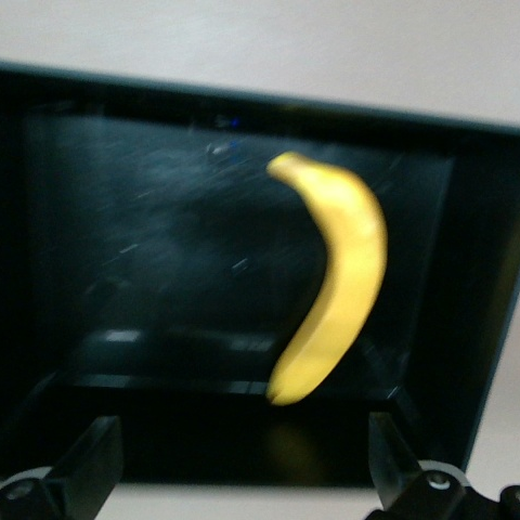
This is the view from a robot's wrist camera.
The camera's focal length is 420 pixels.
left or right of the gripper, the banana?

right

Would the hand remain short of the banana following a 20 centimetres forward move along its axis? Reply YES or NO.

NO

